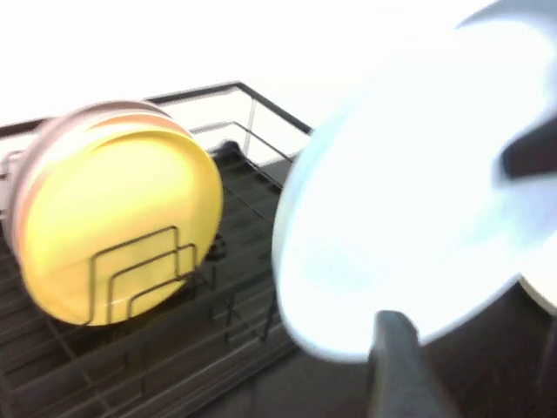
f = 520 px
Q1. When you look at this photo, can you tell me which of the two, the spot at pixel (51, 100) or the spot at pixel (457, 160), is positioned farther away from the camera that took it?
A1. The spot at pixel (51, 100)

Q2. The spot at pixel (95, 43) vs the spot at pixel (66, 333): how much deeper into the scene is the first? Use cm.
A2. 7.9 centimetres

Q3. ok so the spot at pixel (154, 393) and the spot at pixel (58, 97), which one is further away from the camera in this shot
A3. The spot at pixel (58, 97)

